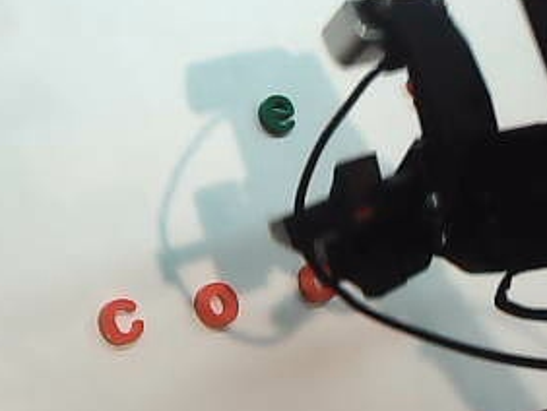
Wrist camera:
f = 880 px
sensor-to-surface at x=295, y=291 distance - 51.2 cm.
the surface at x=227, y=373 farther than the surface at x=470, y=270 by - 11.4 cm.
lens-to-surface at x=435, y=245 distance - 36.6 cm.
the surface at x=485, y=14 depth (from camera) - 62.9 cm.
